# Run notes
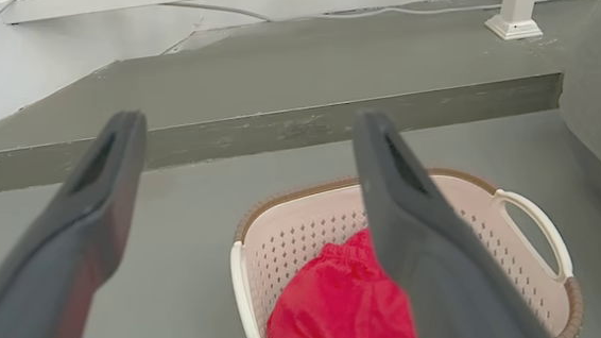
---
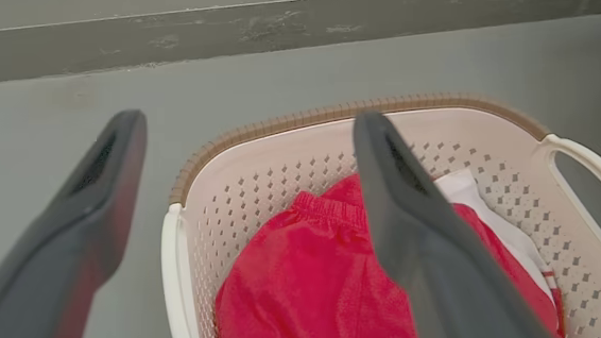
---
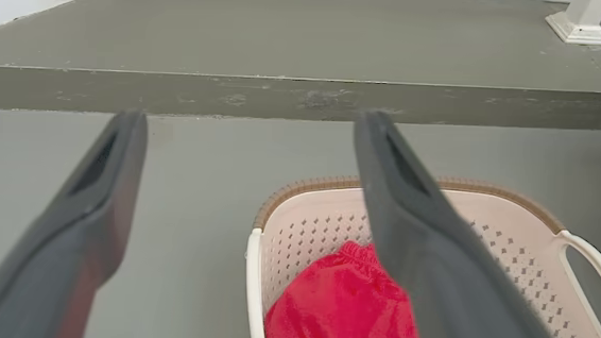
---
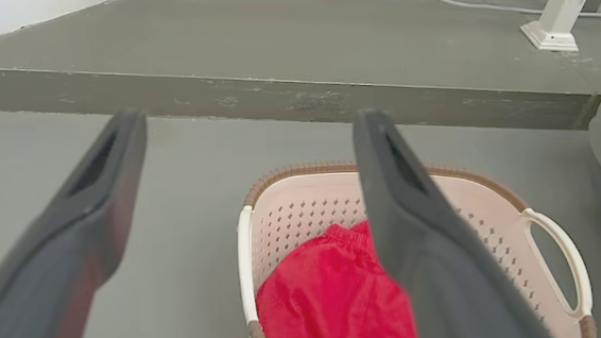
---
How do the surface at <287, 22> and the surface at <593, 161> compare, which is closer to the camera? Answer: the surface at <593, 161>
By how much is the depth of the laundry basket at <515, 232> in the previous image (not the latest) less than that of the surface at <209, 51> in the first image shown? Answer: 17 inches
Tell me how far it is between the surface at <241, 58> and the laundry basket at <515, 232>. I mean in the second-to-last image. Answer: approximately 16 inches
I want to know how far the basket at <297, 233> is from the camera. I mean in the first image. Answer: approximately 24 inches
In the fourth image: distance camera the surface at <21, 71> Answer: approximately 27 inches
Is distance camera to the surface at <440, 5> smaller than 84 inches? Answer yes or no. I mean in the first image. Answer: yes
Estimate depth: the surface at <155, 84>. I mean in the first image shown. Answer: approximately 34 inches
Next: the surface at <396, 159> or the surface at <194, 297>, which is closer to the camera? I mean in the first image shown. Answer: the surface at <396, 159>
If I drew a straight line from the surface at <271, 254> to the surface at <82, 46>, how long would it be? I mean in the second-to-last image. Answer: approximately 17 inches
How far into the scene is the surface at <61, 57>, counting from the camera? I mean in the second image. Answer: approximately 23 inches
